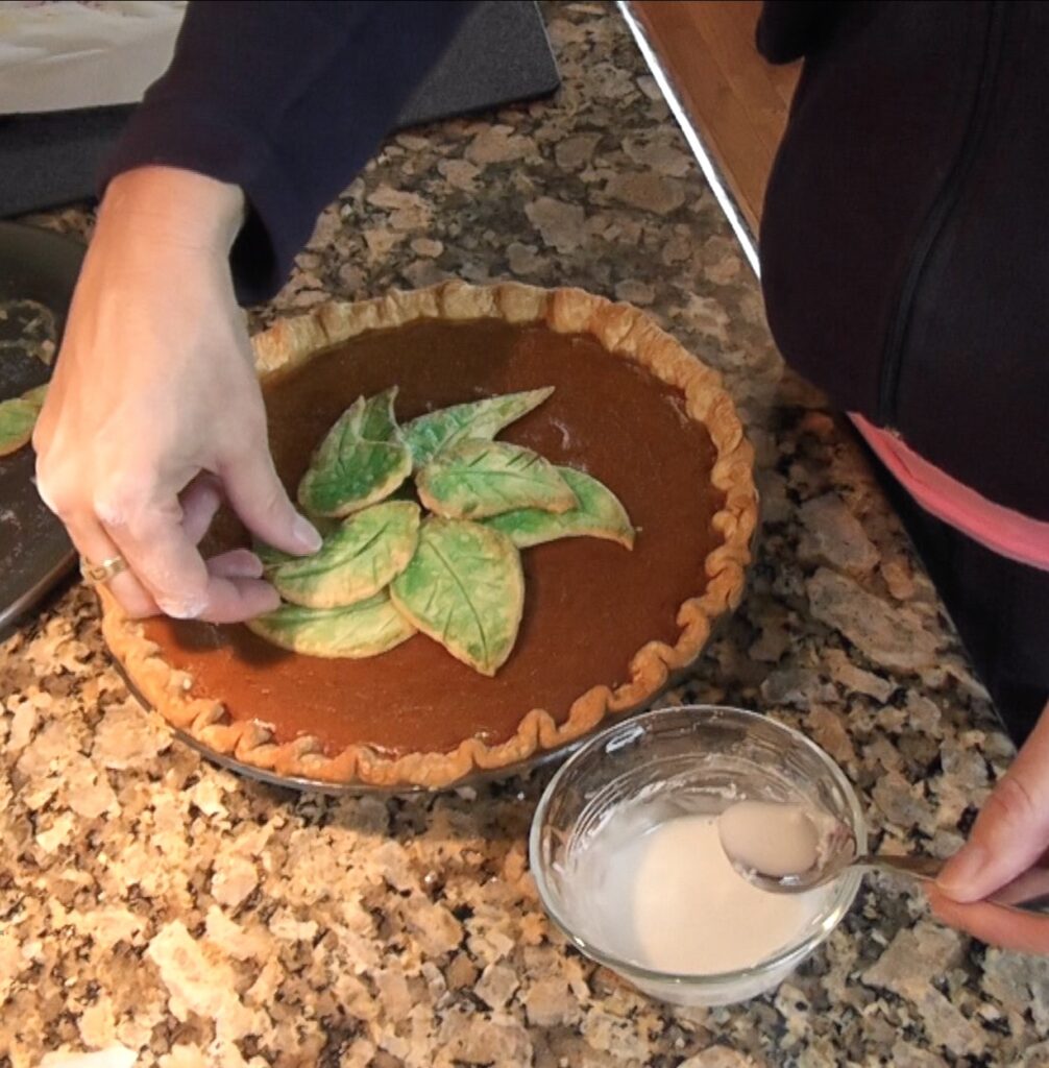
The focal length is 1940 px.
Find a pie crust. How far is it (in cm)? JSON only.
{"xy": [536, 724], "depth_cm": 65.7}
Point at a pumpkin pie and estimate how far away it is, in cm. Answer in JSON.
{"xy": [570, 581], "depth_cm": 70.5}
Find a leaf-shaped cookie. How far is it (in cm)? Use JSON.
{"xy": [337, 629], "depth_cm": 69.5}
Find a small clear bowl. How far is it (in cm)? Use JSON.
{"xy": [686, 786], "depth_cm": 64.7}
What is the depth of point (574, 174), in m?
0.888
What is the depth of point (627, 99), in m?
0.920
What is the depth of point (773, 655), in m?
0.698
